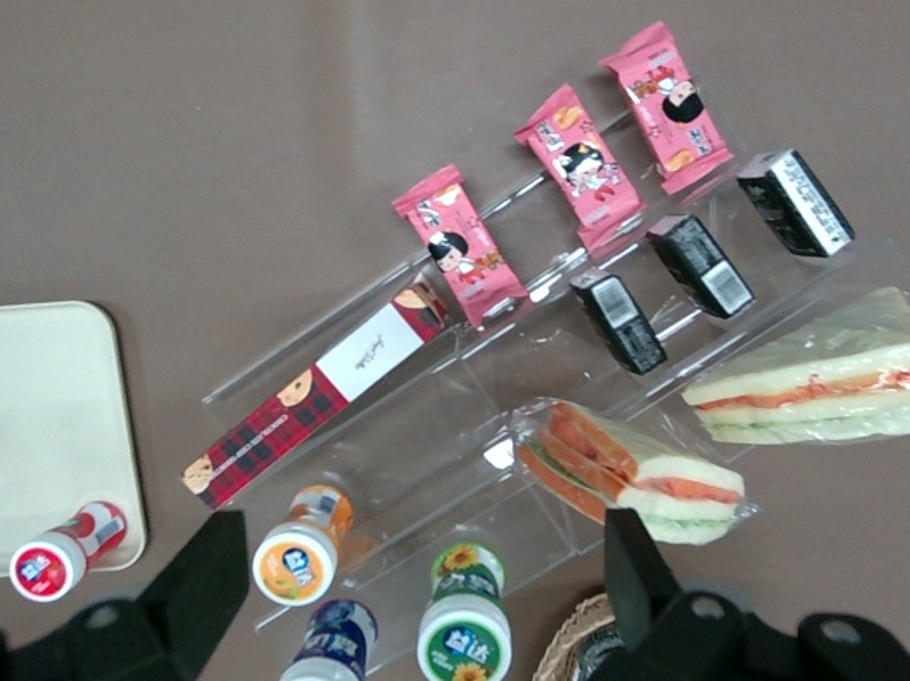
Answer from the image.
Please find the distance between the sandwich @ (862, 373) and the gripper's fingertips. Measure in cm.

27.6 centimeters.

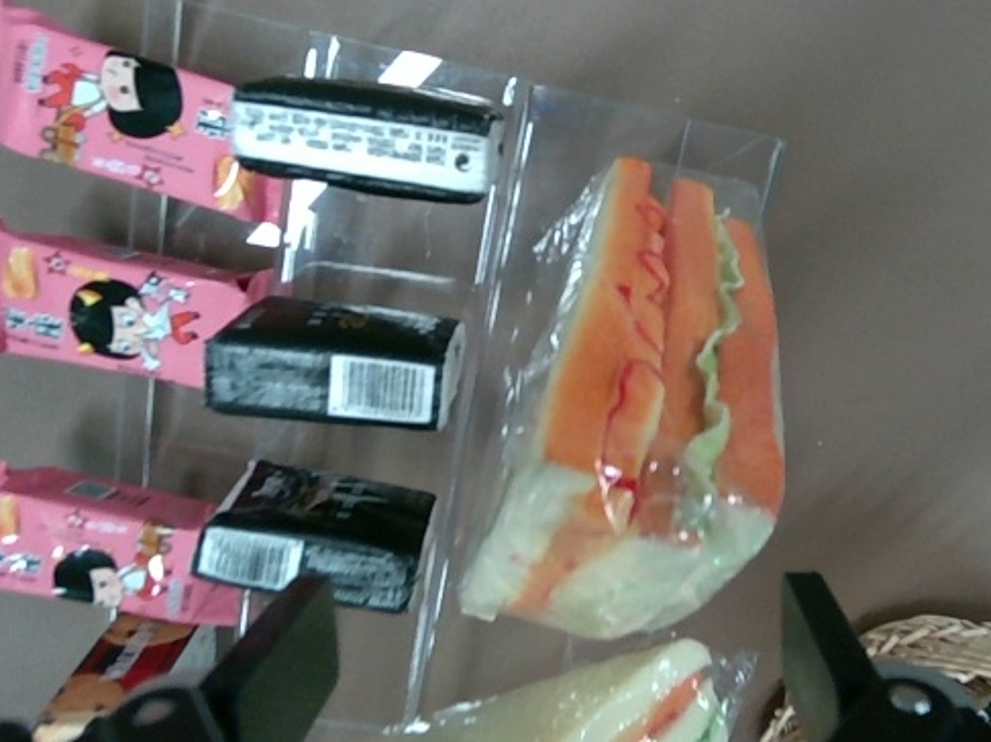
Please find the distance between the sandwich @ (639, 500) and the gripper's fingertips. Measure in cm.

2.8 centimeters.

